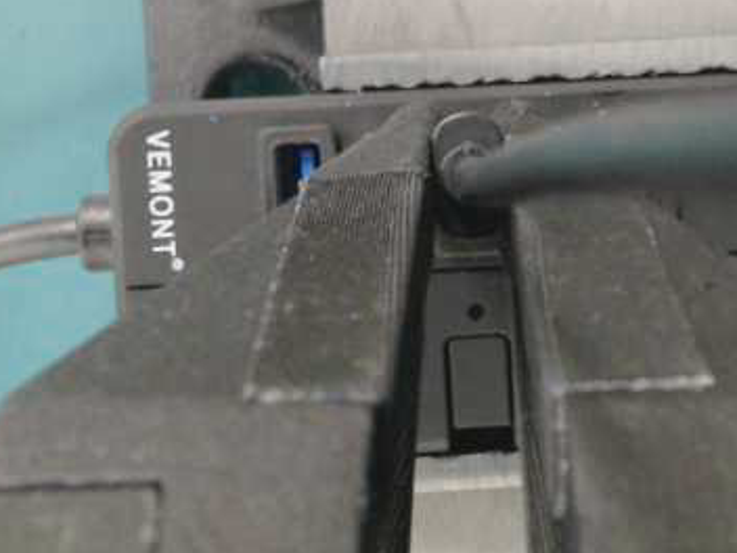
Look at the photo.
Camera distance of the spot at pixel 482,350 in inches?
6.8 in
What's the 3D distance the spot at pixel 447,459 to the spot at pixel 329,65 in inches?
2.0 in
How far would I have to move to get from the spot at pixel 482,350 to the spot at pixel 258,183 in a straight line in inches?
1.4 in
